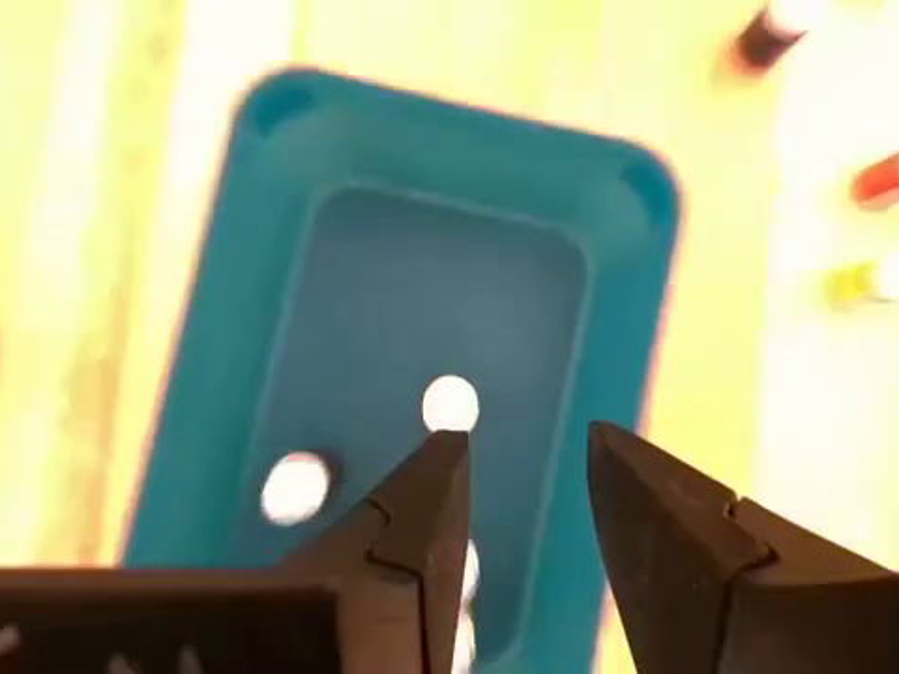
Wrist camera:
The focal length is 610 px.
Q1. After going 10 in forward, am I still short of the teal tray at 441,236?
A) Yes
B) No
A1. B

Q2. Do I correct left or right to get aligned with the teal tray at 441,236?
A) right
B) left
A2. B

